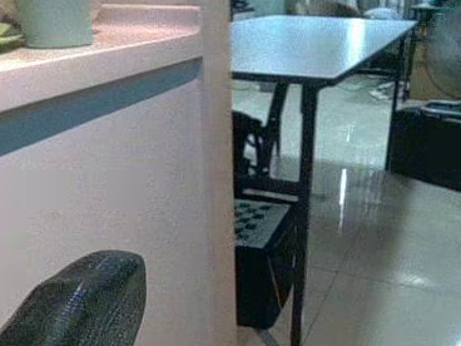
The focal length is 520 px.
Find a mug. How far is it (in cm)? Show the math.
Location: (51, 8)
Endpoints: (15, 11), (89, 3)
Span in the image = √((89 - 15)² + (11 - 3)²) = 74 px
True span ≈ 7.8 cm
Depth = focal length · true span / span in the image = 520 · 7.8 / 74 = 54.8 cm
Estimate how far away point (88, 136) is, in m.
0.573
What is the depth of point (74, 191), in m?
0.567
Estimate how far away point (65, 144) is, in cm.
54.3
